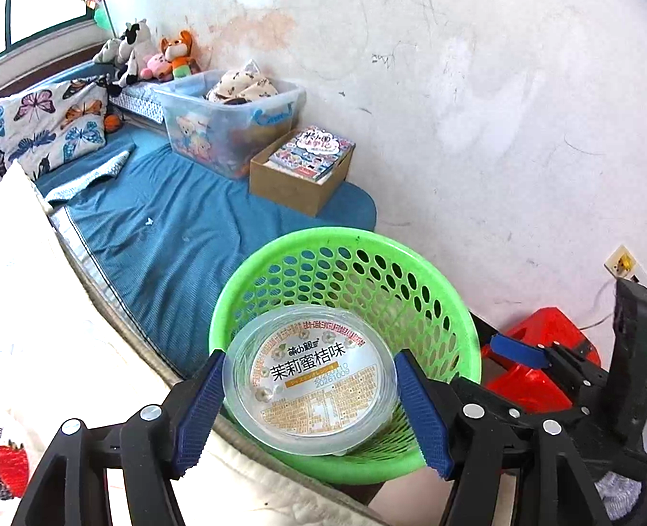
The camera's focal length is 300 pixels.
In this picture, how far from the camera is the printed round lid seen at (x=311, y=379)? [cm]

11

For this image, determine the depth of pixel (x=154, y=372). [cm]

17

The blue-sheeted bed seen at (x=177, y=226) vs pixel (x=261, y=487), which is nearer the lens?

pixel (x=261, y=487)

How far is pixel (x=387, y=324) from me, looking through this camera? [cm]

41

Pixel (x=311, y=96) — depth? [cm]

83

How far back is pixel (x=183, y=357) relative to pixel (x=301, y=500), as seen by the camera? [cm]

35

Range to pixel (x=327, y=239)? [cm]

34

